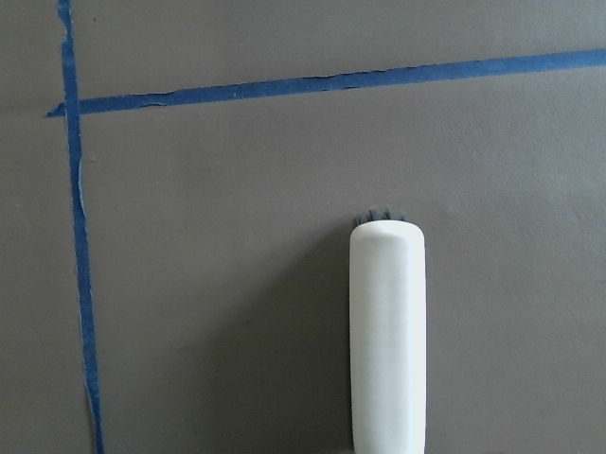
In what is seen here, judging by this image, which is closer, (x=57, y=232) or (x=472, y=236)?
(x=472, y=236)

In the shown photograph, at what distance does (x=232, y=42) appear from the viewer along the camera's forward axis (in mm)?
291

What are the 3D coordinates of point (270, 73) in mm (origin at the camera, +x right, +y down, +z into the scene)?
(-22, -101, 289)

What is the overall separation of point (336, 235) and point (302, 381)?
0.101 meters

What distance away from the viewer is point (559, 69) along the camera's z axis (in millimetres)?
272

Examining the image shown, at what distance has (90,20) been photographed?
0.982ft

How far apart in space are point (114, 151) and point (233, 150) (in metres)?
0.084

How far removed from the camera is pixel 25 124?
30.7 centimetres

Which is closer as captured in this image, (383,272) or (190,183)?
(383,272)

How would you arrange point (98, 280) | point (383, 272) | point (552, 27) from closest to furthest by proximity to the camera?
point (383, 272) < point (552, 27) < point (98, 280)

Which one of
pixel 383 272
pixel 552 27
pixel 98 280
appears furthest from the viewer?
pixel 98 280

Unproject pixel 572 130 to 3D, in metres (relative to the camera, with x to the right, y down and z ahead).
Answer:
(0.167, -0.060, 0.273)

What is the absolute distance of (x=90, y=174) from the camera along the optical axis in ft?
0.997

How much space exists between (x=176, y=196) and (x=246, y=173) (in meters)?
0.051

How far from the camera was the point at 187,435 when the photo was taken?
305mm

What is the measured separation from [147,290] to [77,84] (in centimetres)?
15.1

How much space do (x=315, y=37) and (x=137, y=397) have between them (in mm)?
275

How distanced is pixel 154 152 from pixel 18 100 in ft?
0.349

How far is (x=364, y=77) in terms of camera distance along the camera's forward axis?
283mm

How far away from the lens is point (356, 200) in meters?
0.287

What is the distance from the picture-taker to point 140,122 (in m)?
0.299

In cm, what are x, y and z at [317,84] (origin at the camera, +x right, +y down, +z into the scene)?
(0.9, -9.2, 28.6)

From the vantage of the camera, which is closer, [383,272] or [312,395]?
[383,272]
